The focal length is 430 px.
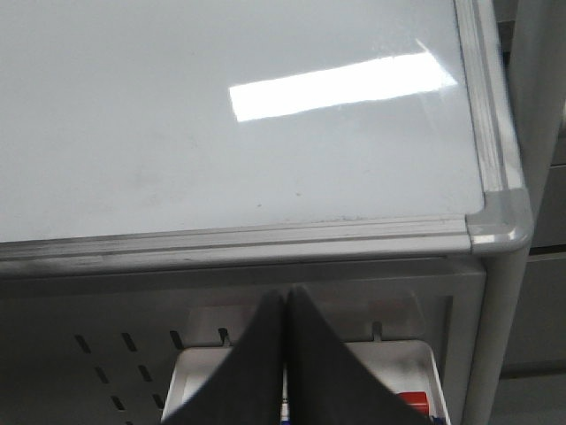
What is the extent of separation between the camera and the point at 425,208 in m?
0.222

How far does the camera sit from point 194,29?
0.869ft

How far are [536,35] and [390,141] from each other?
0.080 m

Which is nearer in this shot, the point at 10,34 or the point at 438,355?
the point at 10,34

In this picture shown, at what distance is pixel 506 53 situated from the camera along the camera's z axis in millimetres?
230

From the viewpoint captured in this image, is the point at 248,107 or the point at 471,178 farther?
the point at 248,107

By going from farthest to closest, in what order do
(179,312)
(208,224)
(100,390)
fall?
(100,390)
(179,312)
(208,224)

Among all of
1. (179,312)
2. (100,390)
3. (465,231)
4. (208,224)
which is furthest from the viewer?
(100,390)

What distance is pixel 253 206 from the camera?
0.773ft

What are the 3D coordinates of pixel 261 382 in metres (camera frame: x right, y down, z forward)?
(-0.004, 0.029, 0.072)

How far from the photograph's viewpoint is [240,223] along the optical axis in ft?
0.765

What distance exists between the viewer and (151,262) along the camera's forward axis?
23.2 cm

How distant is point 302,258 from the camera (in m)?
0.224

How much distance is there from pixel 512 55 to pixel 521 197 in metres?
0.072

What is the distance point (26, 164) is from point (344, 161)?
0.613 feet

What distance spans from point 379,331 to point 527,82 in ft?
0.654

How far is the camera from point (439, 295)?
288 mm

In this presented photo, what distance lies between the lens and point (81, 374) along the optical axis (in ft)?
1.221

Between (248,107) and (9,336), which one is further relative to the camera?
(9,336)

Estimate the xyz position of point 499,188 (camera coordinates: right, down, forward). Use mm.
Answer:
(106, -8, 218)

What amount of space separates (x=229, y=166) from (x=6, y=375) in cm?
29.7

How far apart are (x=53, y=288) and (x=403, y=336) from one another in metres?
0.247

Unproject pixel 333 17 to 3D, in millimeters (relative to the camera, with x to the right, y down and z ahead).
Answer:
(28, -109, 256)
